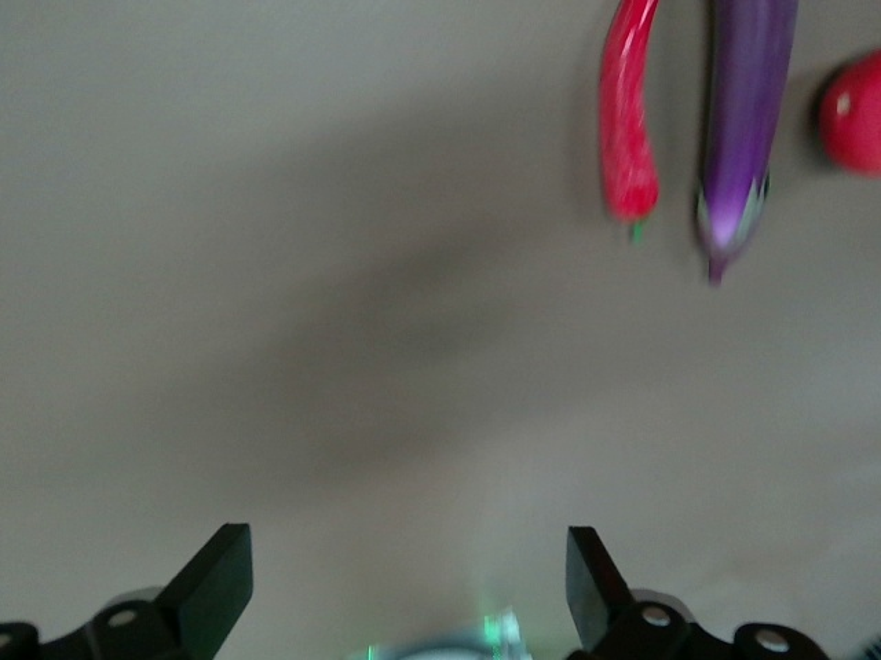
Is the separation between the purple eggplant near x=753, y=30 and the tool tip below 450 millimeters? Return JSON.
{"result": true}
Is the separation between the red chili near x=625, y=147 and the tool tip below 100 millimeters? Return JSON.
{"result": false}
